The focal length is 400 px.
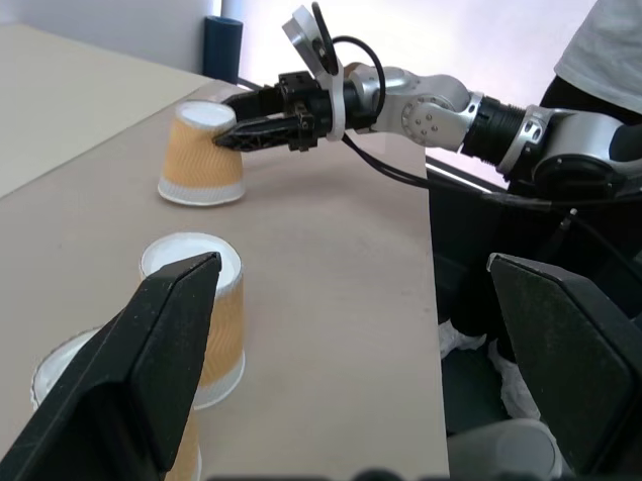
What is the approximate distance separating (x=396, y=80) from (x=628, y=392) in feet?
1.220

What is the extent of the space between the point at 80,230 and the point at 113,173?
10.6cm

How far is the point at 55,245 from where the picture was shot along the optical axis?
1.050ft

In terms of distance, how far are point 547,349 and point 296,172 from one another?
17.24 inches

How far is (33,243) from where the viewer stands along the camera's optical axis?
318 millimetres

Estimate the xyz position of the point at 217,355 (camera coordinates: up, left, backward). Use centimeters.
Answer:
(-6.5, 5.9, -22.8)

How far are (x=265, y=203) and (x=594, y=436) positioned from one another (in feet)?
1.263

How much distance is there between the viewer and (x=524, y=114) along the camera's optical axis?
370mm

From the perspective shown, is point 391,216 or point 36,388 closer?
point 36,388

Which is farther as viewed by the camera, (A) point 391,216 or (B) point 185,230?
(A) point 391,216

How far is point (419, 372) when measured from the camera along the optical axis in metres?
0.289

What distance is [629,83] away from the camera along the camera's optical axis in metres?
0.796

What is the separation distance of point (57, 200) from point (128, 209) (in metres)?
0.065

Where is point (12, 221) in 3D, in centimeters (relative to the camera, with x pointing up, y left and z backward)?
(1.6, 25.9, -33.3)

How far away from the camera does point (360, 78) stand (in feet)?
1.265

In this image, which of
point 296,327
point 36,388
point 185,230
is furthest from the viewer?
point 185,230

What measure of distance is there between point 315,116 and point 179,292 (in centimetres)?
32.7

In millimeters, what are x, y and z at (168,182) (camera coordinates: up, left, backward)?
(56, 148, -387)

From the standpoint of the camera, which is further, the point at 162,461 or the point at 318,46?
the point at 318,46

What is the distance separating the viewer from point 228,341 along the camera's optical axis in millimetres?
232

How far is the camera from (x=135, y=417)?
0.061 metres

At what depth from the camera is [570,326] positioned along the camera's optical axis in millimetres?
72

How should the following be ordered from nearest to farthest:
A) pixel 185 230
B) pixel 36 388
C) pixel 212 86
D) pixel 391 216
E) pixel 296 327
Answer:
pixel 36 388, pixel 296 327, pixel 185 230, pixel 391 216, pixel 212 86
